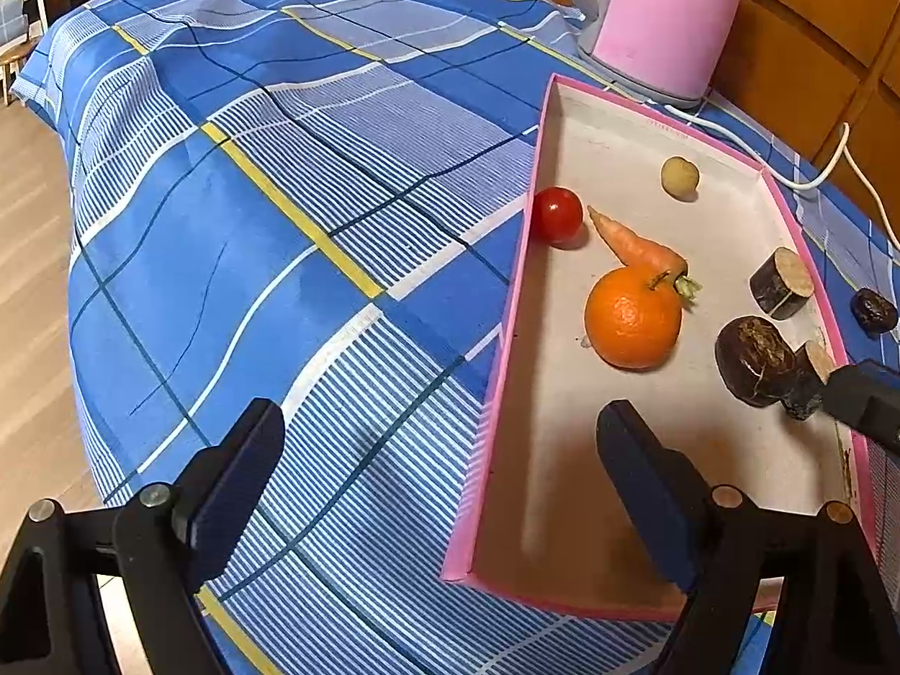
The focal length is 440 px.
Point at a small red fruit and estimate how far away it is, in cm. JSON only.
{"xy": [556, 217], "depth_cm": 18.7}
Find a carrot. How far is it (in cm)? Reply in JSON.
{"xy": [632, 250], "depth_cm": 19.2}
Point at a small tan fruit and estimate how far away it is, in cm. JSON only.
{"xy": [680, 175], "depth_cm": 24.0}
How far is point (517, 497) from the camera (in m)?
0.126
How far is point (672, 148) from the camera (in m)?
0.275
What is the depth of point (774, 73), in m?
0.382
